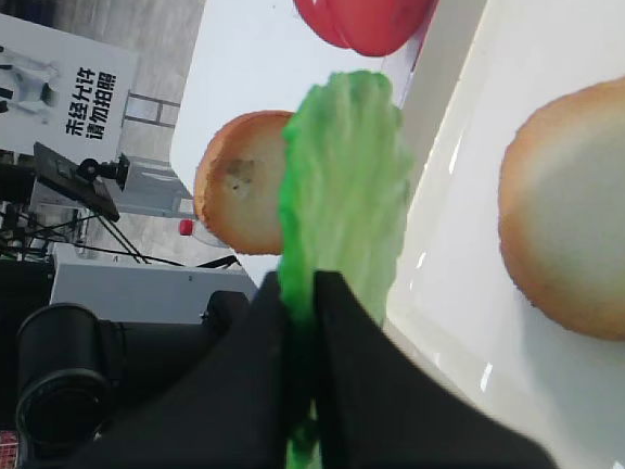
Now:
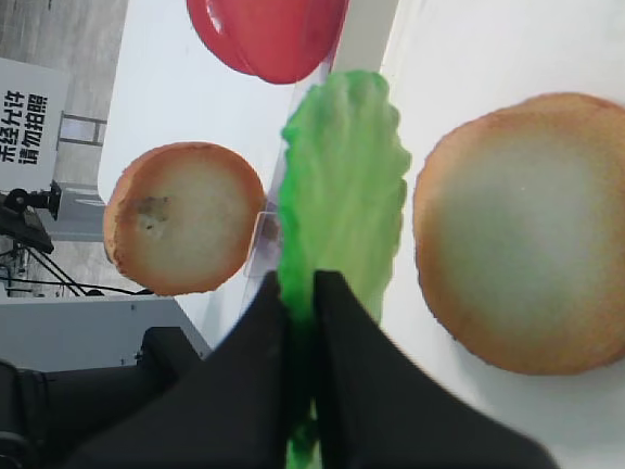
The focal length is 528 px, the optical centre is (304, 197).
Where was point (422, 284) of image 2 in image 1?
[504, 252]
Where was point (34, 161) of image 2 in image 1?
[100, 136]
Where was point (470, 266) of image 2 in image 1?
[556, 235]
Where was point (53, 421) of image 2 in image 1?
[129, 365]
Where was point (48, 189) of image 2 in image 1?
[117, 161]
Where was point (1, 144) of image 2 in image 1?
[71, 119]
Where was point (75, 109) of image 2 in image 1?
[139, 89]
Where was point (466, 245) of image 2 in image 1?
[553, 215]
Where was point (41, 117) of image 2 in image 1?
[109, 95]
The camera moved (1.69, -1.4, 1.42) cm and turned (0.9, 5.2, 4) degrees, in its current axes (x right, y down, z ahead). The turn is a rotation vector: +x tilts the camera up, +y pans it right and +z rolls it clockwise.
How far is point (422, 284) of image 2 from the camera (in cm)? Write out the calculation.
In image 1: (504, 252)
Lens distortion: small
Corrected for the turn = (504, 252) rotated by (-0.9, -5.2, -4) degrees = (455, 247)
Shift in y = 247 - 284 = -37 px
Pixels from centre = 247 - 197 = 50 px
Depth = (focal length × move down - pixels from centre × move ahead) / shift = (528 × (-1.4) - 50 × 1.42) / (-37) = (-739.2 - 71) / (-37) = -810.2 / (-37) = 21.9 cm
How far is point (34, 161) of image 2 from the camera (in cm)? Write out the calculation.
In image 1: (100, 136)
Lens distortion: small
Corrected for the turn = (100, 136) rotated by (-0.9, -5.2, -4) degrees = (39, 159)
Shift in x = 39 - 34 = 5 px, too small to triangulate
Depth ≈ 290.1 cm
